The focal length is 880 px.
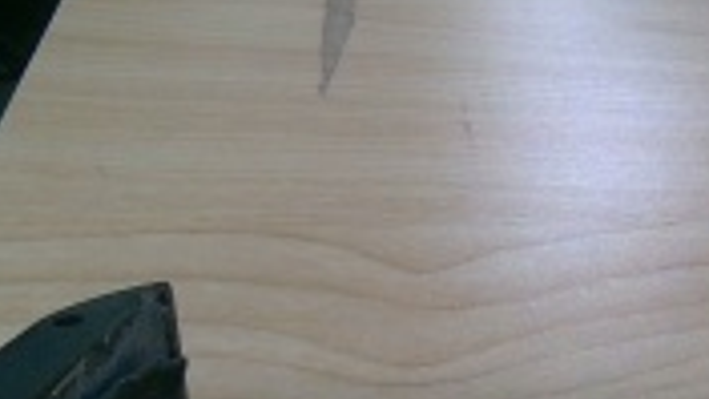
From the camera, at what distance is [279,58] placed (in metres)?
0.242

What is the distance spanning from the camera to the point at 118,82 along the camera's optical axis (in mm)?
233

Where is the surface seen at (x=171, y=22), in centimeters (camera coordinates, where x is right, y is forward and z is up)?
(-4.7, 25.8, 4.7)

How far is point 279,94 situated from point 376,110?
25mm

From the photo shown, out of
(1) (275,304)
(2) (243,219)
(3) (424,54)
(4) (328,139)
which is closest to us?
(1) (275,304)

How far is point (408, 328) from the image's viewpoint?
0.537ft

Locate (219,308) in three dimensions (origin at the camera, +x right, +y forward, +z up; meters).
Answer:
(-0.024, 0.169, -0.021)

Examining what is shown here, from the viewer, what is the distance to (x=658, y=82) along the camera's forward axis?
0.773 ft

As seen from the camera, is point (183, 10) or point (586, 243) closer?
point (586, 243)

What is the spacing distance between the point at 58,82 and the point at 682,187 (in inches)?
5.98

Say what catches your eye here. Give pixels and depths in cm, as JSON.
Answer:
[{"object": "grey scuff", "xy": [332, 6], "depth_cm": 26.8}]

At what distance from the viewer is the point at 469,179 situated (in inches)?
7.91

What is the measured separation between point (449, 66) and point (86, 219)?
10.2 cm

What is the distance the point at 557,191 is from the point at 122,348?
0.443 feet

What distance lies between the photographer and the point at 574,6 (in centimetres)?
27.1

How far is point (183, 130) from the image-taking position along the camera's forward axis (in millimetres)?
216

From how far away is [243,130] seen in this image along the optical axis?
0.216m

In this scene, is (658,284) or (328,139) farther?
(328,139)
